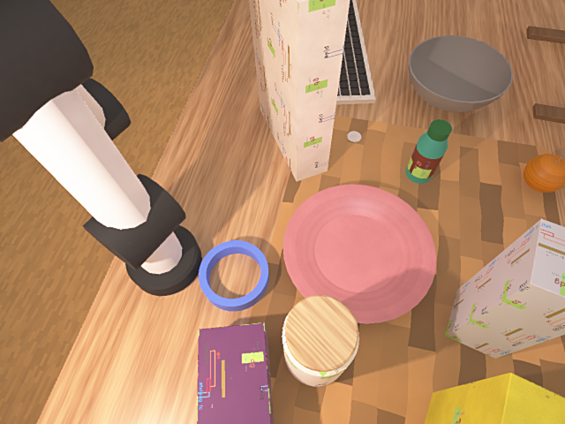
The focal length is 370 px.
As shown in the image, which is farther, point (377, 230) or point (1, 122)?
point (377, 230)

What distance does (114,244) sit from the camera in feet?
1.28

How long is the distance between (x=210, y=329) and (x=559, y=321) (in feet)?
1.15

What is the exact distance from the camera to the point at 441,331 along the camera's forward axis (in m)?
0.49

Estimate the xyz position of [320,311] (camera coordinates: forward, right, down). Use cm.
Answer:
(38.0, 3.9, 10.1)

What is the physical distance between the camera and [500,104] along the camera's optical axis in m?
0.69

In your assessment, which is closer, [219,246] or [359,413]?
[359,413]

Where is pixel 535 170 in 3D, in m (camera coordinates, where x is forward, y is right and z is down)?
(0.565, 0.384, -0.064)

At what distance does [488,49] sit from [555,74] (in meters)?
0.16

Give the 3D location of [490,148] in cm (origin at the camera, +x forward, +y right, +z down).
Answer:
(64.1, 35.7, -10.9)

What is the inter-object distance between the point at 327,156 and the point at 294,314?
0.29 meters

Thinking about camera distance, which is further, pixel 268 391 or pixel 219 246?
pixel 219 246

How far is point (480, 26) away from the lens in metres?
0.81

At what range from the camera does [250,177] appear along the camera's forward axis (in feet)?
2.04

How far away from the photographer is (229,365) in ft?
1.36

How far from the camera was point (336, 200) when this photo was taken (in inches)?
22.86

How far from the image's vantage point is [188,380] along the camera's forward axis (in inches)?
18.47

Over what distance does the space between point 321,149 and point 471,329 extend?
31.2cm

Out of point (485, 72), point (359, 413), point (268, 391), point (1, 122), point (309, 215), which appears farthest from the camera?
point (485, 72)

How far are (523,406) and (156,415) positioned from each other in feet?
1.27

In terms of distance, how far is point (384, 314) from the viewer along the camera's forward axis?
0.49 metres

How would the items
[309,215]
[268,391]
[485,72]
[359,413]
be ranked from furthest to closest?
[485,72] > [309,215] > [359,413] > [268,391]

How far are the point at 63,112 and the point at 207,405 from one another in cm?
31.4
